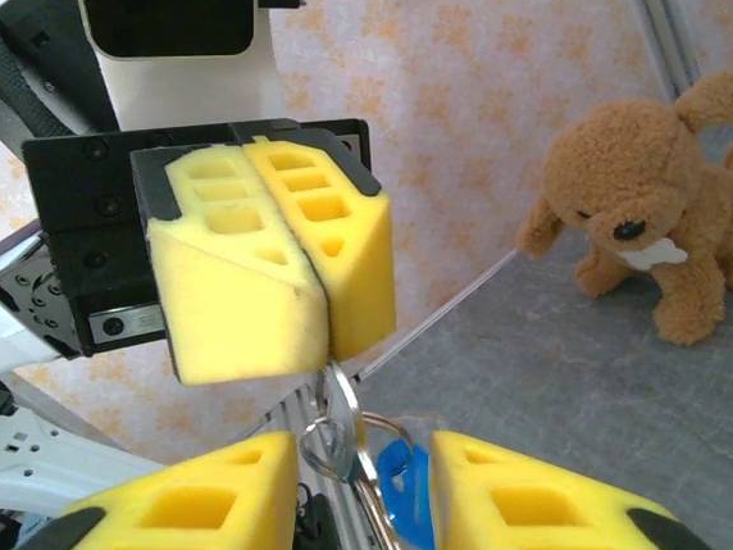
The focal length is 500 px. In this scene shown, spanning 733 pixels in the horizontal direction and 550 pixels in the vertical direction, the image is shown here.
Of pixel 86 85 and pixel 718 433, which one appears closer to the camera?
pixel 86 85

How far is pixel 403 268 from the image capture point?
0.750 m

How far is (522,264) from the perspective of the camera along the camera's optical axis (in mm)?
669

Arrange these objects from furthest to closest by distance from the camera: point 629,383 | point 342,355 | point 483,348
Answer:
1. point 483,348
2. point 629,383
3. point 342,355

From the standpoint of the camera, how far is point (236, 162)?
0.117 meters

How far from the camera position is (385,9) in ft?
2.004

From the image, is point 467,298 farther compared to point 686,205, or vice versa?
point 467,298

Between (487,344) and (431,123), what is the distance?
0.304 meters

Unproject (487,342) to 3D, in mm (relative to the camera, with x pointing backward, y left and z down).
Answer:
(-602, -145, 81)

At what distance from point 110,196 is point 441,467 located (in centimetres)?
10.9

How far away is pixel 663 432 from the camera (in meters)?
0.407

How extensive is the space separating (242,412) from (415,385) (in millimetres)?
297

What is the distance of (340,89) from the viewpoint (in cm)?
63.1

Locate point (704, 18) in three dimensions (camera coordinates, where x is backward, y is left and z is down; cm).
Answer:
(-65.9, -45.0, -34.2)

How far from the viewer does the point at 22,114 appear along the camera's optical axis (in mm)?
190

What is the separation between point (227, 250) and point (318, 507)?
1.743 ft

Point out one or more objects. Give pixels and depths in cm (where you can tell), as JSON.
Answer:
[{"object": "thin silvery key", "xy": [351, 414], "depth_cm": 7.8}, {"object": "blue tag", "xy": [405, 491]}, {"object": "keyring", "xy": [390, 428]}]

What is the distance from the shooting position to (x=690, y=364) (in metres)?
0.434
